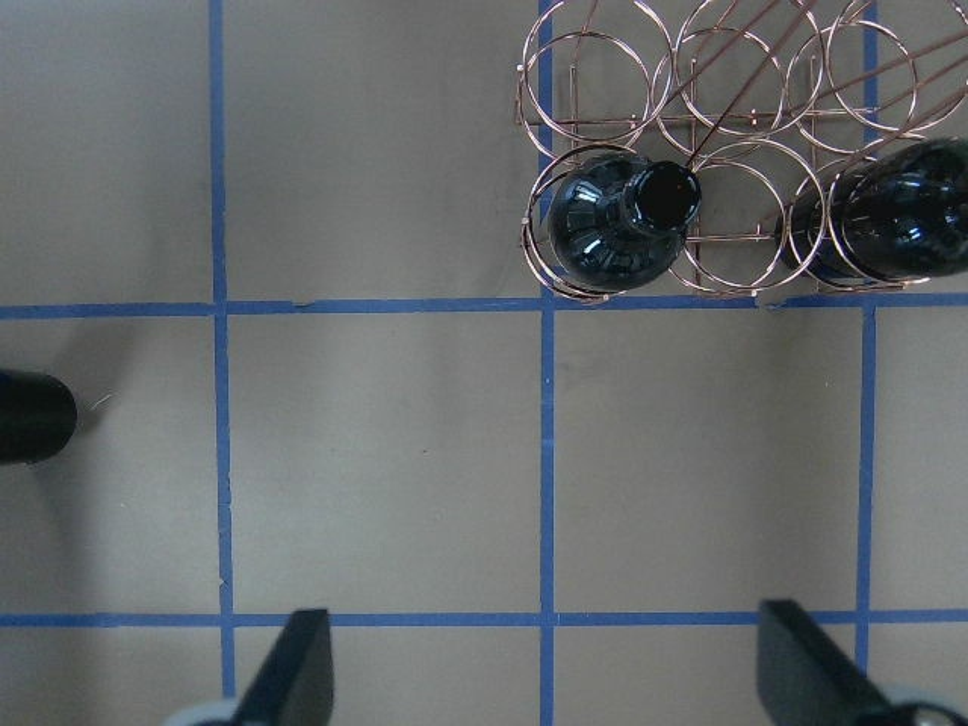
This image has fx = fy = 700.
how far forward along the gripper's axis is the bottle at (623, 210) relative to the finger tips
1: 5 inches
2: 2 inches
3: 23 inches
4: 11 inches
1
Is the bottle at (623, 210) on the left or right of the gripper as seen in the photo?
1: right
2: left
1
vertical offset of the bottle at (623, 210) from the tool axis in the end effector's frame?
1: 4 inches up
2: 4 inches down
1
